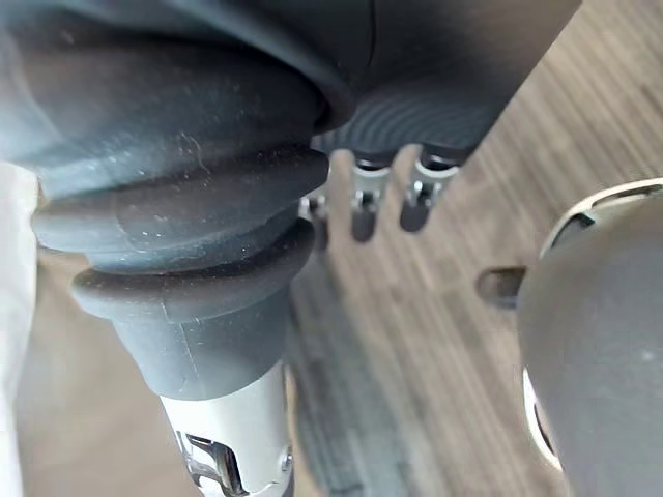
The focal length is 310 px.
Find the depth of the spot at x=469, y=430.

53.3 centimeters, roughly.

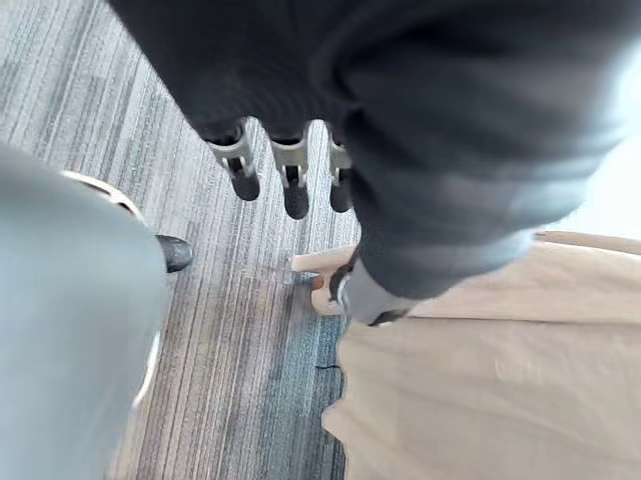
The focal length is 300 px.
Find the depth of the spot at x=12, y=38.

46.4 centimeters, roughly.

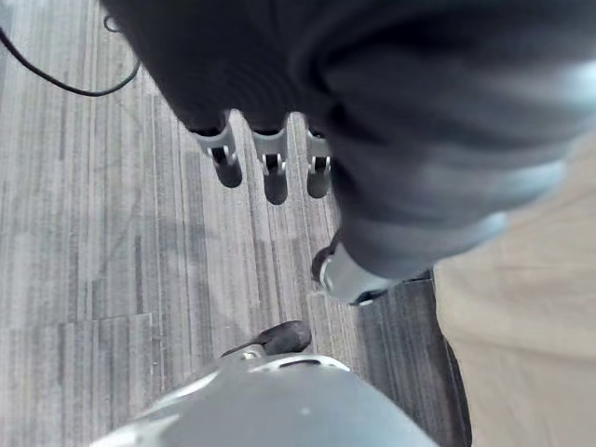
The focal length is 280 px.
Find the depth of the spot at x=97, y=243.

51.4 centimeters, roughly.

